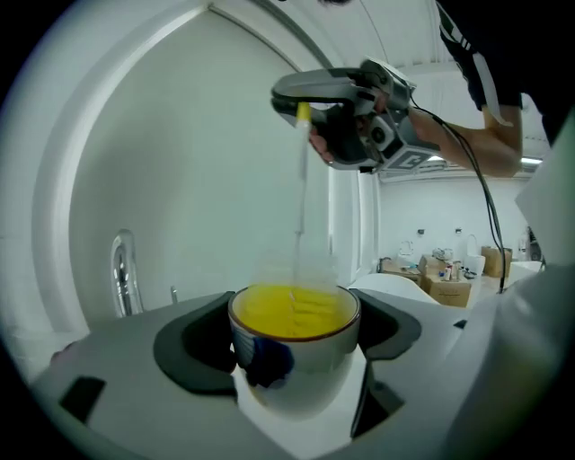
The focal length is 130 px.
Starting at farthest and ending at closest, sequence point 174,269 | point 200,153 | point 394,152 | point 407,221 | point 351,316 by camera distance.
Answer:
point 407,221, point 200,153, point 174,269, point 394,152, point 351,316

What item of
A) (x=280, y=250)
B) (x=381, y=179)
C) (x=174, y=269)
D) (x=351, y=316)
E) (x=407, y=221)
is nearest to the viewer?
(x=351, y=316)

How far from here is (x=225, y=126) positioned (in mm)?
452

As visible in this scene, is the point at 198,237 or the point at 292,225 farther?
the point at 292,225

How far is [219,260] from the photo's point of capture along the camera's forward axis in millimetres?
453

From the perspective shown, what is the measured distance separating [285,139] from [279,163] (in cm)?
18.5

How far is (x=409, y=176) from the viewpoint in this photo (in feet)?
9.568

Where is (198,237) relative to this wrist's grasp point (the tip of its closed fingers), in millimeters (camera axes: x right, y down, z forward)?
(-305, -22, 289)

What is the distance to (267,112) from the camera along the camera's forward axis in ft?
2.003

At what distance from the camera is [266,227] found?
621mm

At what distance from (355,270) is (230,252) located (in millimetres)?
1216

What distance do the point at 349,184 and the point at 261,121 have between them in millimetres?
950

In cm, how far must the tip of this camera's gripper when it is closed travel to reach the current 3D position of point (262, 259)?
51.4

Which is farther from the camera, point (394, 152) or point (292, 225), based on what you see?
point (292, 225)

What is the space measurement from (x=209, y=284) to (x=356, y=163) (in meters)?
0.528

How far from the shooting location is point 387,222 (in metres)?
3.241

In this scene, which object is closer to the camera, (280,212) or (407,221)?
(280,212)

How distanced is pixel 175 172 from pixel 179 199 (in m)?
0.088

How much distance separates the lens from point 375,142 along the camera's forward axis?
124mm

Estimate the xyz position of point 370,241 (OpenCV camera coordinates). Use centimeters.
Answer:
(141.3, 22.7, 212.3)

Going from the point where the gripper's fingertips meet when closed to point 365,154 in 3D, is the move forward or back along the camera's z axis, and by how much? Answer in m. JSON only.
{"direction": "forward", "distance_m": 0.027}

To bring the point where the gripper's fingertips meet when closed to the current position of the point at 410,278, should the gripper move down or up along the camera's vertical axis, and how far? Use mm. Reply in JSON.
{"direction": "down", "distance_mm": 541}

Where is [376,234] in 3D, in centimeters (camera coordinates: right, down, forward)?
(169.0, 13.2, 232.6)

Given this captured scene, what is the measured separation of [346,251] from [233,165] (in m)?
1.146

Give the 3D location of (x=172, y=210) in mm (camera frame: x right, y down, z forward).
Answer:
(-353, -53, 338)

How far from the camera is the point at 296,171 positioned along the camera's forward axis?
2.592 ft

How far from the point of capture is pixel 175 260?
0.342 meters
